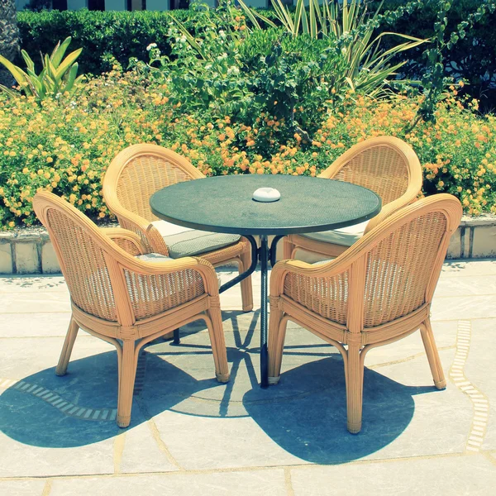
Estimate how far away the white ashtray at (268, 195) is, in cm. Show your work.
Edge pixels: (252, 194), (280, 194)
Real size ≈ 13.1 cm
Apparent size = 280 − 252 = 28 px
Focal length ≈ 690 px
Depth = focal length × real size / apparent size = 690 × 13.1 / 28 = 322.8 cm
